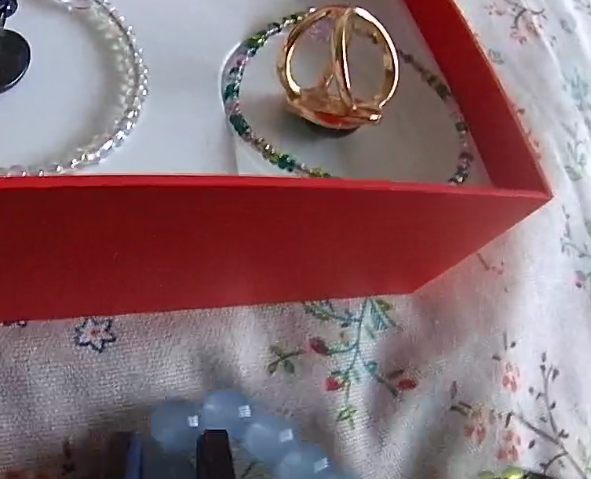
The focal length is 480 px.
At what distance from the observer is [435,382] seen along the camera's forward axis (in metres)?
0.153

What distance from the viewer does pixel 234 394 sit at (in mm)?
127

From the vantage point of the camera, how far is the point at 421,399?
150 millimetres

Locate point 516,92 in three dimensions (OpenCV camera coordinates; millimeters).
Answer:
(100, -65, 238)

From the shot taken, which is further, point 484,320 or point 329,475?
point 484,320

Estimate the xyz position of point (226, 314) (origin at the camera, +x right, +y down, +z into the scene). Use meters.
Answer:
(-0.016, 0.018, 0.135)

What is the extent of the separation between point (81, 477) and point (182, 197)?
65 millimetres

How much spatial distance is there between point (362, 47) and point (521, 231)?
90mm

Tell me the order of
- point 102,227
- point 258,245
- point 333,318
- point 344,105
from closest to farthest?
point 102,227
point 258,245
point 344,105
point 333,318

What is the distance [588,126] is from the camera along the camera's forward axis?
260mm

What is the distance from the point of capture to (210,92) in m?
0.121

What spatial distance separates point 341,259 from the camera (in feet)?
0.405

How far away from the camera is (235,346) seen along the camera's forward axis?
5.23 inches

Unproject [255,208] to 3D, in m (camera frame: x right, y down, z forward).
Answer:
(-0.006, -0.005, 0.092)

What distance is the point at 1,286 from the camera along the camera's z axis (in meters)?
0.093

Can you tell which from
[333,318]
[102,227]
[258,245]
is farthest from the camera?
[333,318]

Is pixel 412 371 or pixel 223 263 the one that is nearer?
pixel 223 263

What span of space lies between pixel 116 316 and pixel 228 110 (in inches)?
2.02

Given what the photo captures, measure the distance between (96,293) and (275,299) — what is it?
0.152 ft

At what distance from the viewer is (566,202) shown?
21.7 centimetres

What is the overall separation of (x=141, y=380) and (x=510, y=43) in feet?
0.771

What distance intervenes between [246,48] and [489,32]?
17.1 centimetres
